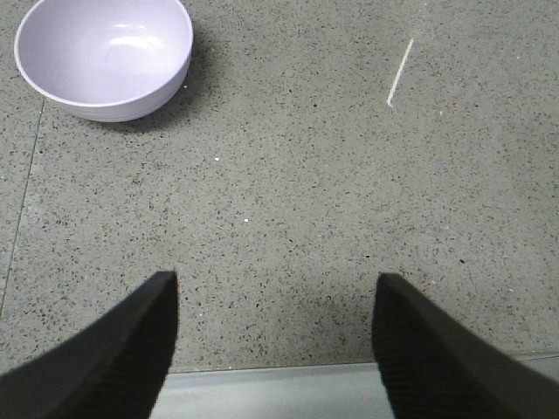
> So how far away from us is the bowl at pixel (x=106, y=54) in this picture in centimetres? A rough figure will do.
39 cm
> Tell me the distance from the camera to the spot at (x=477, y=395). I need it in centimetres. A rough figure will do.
7 cm
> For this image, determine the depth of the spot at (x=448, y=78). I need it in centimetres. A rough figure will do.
41 cm
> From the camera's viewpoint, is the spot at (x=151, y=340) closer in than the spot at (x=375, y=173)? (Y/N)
Y
